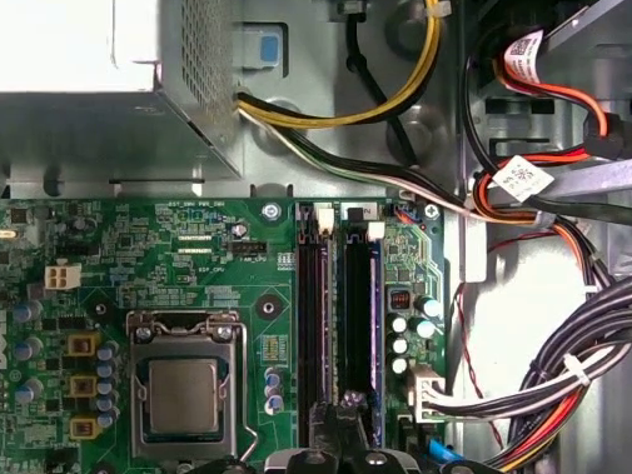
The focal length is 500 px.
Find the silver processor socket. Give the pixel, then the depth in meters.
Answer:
[182,398], 0.216 meters

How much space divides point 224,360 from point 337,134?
0.380ft

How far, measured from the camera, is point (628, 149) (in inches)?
5.99

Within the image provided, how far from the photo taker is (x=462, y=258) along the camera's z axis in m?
0.24

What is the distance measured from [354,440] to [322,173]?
0.14 meters

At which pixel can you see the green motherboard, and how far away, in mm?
[207,274], 223 mm

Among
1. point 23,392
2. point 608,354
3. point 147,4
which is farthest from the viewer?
point 23,392

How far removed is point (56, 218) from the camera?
219 millimetres

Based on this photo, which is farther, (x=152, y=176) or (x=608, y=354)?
(x=152, y=176)

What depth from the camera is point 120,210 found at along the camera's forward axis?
8.68 inches

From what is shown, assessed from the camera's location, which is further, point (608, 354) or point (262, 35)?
point (262, 35)

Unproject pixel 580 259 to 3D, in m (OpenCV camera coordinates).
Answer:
(0.106, 0.009, 0.200)

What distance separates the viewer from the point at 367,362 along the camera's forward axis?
0.713ft

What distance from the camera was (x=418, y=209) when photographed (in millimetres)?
226

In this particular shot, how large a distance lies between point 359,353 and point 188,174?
10.7 cm

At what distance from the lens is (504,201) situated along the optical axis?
0.20m

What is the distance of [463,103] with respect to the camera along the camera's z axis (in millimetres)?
170

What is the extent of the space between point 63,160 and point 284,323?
11.4 centimetres

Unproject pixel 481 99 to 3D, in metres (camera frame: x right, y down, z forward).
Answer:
(0.078, -0.065, 0.234)
